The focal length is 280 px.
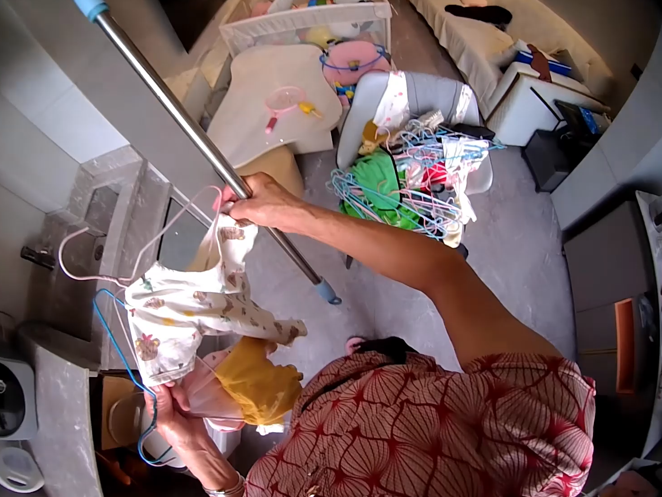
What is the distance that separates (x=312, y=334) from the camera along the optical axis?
1.340m

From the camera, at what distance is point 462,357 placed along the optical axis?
0.693 ft

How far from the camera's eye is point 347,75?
1.327 metres

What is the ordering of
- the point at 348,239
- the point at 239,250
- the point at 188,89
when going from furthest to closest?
1. the point at 188,89
2. the point at 239,250
3. the point at 348,239

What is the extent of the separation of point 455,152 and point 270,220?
738mm

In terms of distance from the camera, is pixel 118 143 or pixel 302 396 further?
pixel 118 143

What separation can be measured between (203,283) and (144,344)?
10.8cm

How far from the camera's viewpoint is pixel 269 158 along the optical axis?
4.127 ft

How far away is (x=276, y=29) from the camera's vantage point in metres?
1.427

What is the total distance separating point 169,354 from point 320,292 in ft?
0.929

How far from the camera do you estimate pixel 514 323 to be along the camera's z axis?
0.691 ft

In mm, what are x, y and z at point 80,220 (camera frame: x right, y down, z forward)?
(-909, -106, 703)

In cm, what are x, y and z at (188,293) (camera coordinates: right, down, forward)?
(-17.3, 5.5, 30.4)

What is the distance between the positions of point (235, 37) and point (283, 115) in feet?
3.115

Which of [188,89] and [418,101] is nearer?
[418,101]

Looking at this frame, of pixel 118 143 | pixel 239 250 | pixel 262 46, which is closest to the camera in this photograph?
pixel 239 250

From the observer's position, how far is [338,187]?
2.835ft

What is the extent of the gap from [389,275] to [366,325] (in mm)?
1007

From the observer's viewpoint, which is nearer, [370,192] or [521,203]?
[370,192]

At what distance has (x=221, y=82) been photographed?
1625 mm

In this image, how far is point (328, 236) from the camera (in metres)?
0.341

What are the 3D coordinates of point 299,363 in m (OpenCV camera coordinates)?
(-0.144, 0.559, 1.262)

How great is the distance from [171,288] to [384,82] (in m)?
0.910
